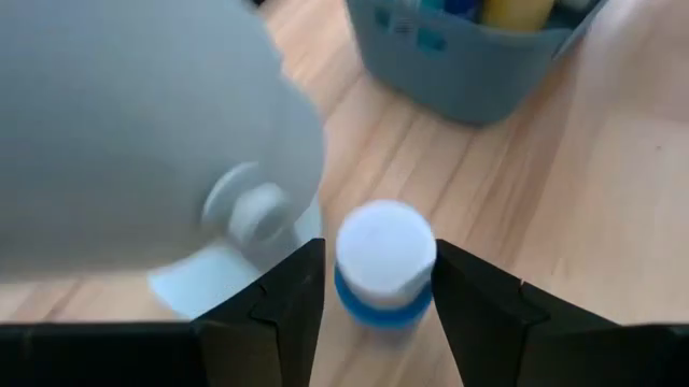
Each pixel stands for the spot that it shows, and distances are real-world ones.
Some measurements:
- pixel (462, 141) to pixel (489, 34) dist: 8.2 cm
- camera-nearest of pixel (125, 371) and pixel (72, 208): pixel (125, 371)
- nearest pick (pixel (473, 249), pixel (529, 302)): pixel (529, 302)
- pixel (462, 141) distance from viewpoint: 22.7 cm
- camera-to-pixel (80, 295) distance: 19.6 cm
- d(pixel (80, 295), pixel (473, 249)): 22.2 cm
